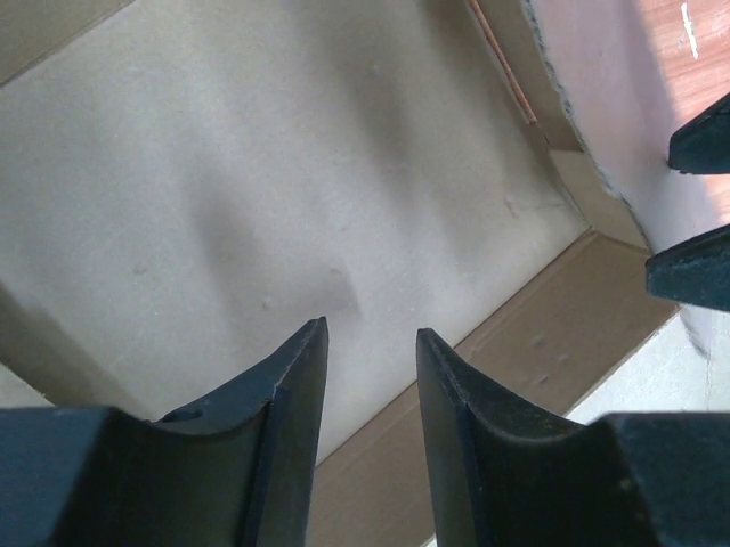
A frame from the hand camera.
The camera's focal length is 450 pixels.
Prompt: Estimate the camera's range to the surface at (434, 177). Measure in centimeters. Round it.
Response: 19 cm

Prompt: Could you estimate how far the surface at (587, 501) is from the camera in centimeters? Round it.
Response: 4 cm

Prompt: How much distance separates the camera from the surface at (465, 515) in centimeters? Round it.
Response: 7 cm

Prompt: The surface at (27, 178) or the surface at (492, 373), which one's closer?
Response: the surface at (27, 178)

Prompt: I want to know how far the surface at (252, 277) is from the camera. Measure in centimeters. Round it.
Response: 17 cm

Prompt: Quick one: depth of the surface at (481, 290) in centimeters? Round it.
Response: 20 cm

